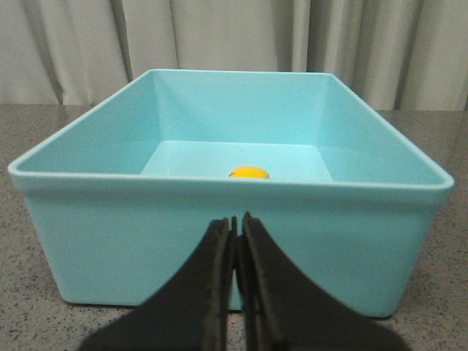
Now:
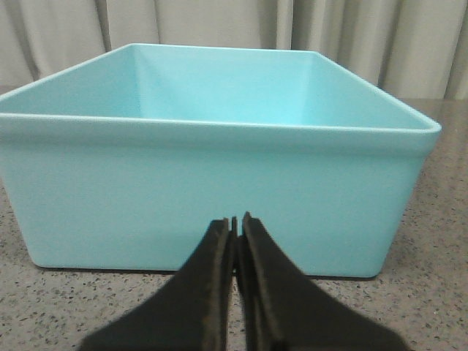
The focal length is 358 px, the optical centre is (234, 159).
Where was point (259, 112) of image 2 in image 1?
[276, 132]
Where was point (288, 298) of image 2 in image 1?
on the gripper
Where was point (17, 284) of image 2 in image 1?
[48, 320]
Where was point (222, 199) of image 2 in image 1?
hidden
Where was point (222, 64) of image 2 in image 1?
[239, 86]
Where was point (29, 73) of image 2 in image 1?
[53, 92]
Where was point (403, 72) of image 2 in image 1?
[422, 84]
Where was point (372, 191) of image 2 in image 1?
[385, 239]
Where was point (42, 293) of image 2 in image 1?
[72, 330]
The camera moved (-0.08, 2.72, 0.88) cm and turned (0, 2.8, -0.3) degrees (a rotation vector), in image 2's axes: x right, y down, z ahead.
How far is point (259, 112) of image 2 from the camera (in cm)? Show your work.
In image 1: (276, 132)
Lens distortion: small
With the camera's turn undone = (276, 132) rotated by (0, -2.8, 0.3) degrees = (258, 132)
Disparity in y = 132 - 112 = 20 px
Pixels from centre = 132 - 159 = -27 px
Depth = (focal length * move down - pixels from centre * move ahead) / disparity = (358 * 2.72 - (-27) * 0.88) / 20 = (973.76 - (-23.76)) / 20 = 997.52 / 20 = 49.9 cm
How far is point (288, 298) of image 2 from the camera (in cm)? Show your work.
In image 1: it moves with the camera, so can't triangulate
Depth: about 7.1 cm
